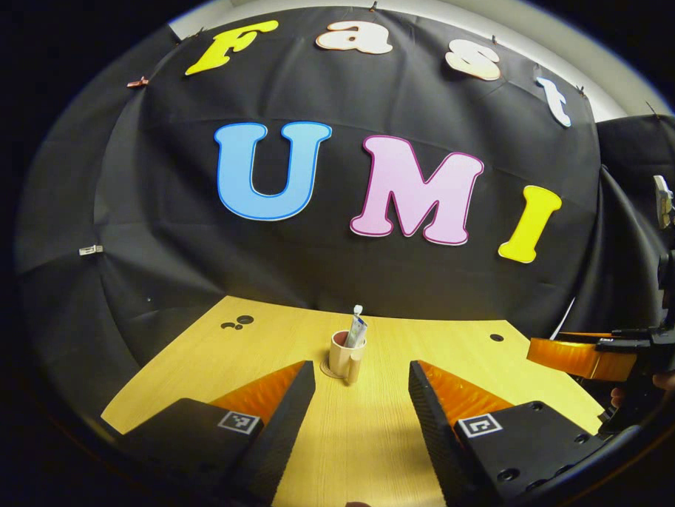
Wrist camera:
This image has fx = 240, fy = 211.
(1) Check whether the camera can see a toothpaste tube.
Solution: Yes
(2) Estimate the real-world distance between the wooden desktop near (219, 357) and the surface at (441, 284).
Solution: Around 686 millimetres
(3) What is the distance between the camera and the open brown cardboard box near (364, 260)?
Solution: Not in view
